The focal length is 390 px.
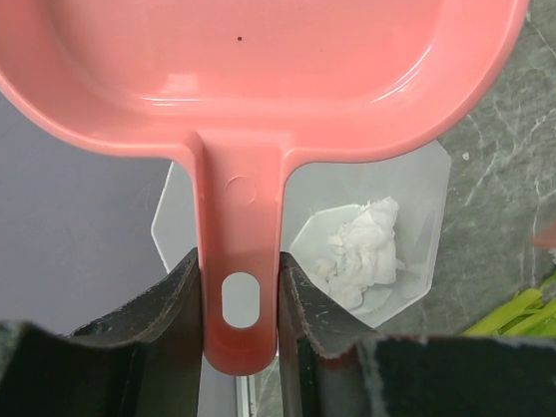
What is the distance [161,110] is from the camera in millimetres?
120

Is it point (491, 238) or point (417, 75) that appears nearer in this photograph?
point (417, 75)

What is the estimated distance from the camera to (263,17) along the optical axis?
0.113 m

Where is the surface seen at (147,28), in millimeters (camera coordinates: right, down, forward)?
(-38, -53, 113)

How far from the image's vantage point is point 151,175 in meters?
0.447

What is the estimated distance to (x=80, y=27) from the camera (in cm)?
11.1

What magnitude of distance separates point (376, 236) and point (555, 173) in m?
0.237

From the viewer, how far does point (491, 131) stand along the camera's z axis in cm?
53.6

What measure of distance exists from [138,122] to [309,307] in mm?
73

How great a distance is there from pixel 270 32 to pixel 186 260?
0.075 meters

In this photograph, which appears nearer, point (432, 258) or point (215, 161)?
point (215, 161)

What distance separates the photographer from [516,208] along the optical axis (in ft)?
1.640

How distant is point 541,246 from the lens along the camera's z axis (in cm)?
47.9

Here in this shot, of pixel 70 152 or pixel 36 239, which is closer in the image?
pixel 36 239

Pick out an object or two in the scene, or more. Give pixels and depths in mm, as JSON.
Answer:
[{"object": "pink dustpan", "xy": [244, 62], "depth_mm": 118}]

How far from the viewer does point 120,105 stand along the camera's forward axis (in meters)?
0.119

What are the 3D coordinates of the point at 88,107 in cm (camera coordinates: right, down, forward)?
(-5.6, -3.0, 11.2)
